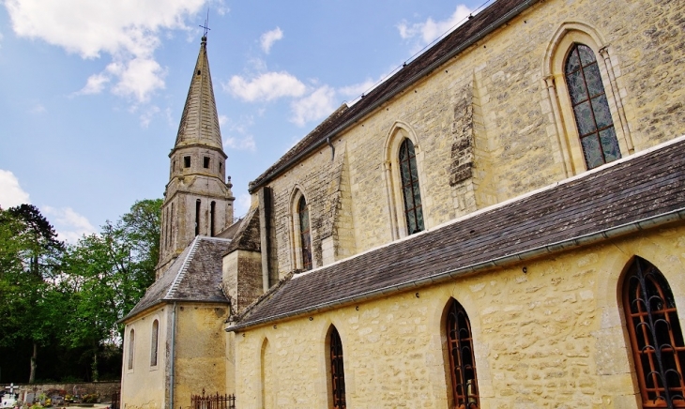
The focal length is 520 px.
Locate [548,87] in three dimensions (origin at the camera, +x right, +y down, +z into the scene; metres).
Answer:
(4.01, -2.28, 10.23)

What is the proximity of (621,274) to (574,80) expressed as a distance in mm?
5435

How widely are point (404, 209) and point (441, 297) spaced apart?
5582 millimetres

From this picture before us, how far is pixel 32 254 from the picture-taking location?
34938mm

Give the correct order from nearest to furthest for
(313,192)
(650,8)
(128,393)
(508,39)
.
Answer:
(650,8)
(508,39)
(313,192)
(128,393)

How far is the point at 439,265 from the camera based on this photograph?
27.0 ft

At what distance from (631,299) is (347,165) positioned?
32.6ft

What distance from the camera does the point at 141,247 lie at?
37.1 metres

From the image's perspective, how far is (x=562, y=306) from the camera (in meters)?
6.35

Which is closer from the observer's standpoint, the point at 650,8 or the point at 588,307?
the point at 588,307

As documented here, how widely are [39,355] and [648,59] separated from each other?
123 ft

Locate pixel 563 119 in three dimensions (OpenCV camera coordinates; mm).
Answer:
(4224, -1623, 10031)

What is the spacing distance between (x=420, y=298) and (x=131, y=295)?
2810cm

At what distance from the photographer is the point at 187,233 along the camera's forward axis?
31922 millimetres

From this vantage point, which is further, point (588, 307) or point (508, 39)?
point (508, 39)

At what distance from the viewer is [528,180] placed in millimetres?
10273

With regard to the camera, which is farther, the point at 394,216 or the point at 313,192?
the point at 313,192

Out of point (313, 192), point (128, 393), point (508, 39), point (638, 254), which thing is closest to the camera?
point (638, 254)

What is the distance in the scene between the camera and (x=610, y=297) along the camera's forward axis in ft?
19.5

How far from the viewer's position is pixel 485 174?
10789 millimetres

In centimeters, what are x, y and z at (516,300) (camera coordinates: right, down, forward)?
(228, 126, 687)

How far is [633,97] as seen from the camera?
889 centimetres

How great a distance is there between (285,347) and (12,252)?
28510 mm
